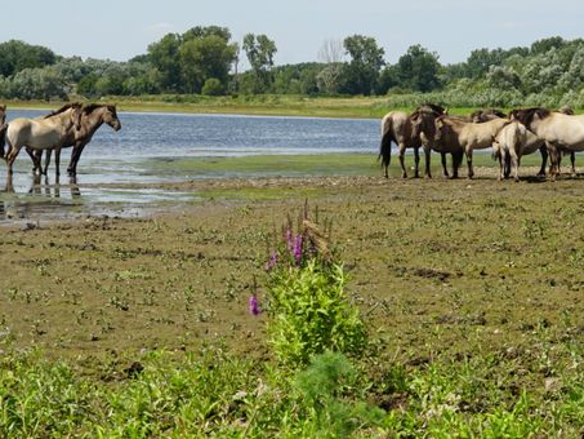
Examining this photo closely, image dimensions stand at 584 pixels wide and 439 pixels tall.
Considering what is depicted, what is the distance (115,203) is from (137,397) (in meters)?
14.1

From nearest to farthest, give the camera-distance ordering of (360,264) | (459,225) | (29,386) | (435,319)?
1. (29,386)
2. (435,319)
3. (360,264)
4. (459,225)

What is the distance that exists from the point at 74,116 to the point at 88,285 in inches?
738

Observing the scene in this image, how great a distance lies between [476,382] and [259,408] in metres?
1.48

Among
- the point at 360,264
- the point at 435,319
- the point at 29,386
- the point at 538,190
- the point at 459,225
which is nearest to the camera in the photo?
the point at 29,386

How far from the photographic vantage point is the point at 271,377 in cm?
727

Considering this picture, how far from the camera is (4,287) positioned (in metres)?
11.3

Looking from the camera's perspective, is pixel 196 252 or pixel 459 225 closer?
pixel 196 252

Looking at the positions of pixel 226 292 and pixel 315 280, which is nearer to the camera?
pixel 315 280

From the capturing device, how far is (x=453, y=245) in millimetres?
14381

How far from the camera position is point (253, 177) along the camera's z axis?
28.3m

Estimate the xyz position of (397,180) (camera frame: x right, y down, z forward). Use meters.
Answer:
(2.27, -0.85, 27.24)

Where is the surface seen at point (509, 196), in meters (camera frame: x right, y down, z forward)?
(3.75, -0.39, 21.91)

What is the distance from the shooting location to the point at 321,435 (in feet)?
19.0

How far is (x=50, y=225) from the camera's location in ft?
55.2

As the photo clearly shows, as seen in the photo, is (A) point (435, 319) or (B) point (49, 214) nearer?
(A) point (435, 319)

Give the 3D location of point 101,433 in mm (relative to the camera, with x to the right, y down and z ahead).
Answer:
(-949, 1062, 6196)

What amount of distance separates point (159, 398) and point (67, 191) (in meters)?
16.9

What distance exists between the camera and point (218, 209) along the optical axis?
19.5 m

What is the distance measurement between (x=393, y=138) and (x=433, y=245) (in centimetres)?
1546

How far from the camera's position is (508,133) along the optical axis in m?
27.3

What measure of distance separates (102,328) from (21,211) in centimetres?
1014

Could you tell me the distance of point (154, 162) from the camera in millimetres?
35297
